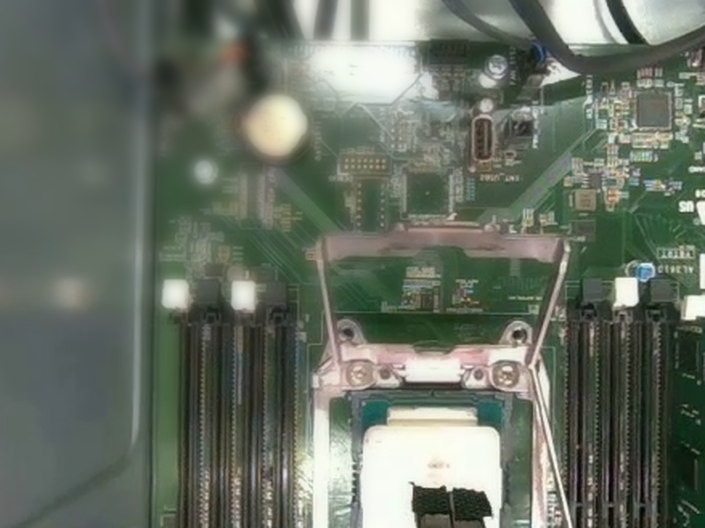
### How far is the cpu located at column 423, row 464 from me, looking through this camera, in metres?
approximately 0.194 m

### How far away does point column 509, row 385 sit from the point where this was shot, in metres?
approximately 0.199 m

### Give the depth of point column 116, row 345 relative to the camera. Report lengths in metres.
approximately 0.193 m

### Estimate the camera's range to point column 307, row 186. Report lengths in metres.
approximately 0.212 m

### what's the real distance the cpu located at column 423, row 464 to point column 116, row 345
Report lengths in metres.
approximately 0.098 m

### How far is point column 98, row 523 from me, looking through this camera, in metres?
approximately 0.184 m

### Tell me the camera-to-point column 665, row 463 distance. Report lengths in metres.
approximately 0.195 m

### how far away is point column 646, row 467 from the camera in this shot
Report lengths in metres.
approximately 0.196 m

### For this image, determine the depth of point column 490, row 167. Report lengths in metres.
approximately 0.206 m

